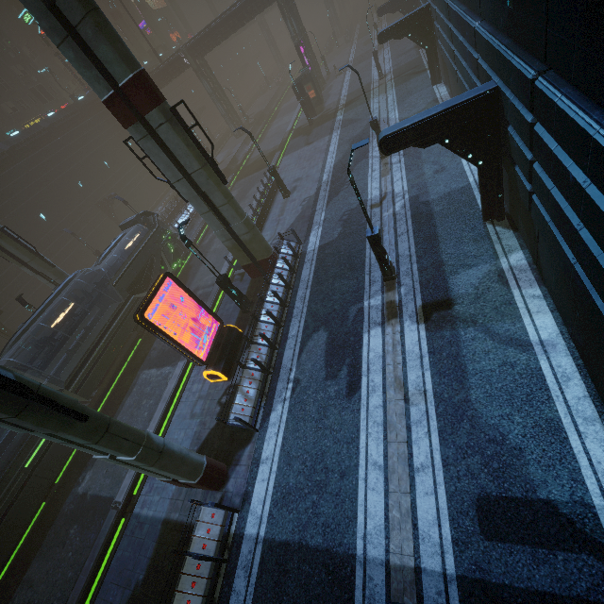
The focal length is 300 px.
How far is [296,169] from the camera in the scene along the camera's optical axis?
2619 centimetres

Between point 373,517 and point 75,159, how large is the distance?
46.9 metres

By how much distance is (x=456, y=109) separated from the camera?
31.0 ft

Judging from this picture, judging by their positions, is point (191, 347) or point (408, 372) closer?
point (408, 372)

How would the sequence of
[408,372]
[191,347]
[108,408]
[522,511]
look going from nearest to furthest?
1. [522,511]
2. [408,372]
3. [191,347]
4. [108,408]

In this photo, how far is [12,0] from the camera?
45156mm

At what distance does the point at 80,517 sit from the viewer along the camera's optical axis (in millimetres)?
14016

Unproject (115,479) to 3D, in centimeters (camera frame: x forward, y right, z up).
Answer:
(1448, -894, -853)

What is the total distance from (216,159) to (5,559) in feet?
135

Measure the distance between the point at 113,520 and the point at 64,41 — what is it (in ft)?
58.0

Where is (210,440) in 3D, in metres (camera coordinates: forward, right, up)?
(11.88, -3.58, -5.44)

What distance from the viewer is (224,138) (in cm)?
5194

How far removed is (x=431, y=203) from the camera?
48.2 ft

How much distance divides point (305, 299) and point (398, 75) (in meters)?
28.0

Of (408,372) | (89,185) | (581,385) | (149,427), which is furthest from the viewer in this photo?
(89,185)

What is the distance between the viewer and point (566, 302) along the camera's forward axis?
7938 mm

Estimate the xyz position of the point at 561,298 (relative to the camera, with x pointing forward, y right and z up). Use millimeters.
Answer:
(8305, 7124, 91)

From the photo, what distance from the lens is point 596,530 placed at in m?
5.95

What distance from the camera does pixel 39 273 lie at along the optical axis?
20844 mm

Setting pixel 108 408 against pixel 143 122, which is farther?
pixel 108 408

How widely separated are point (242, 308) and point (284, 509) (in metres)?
9.44

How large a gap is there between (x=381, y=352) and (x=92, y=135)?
47217mm
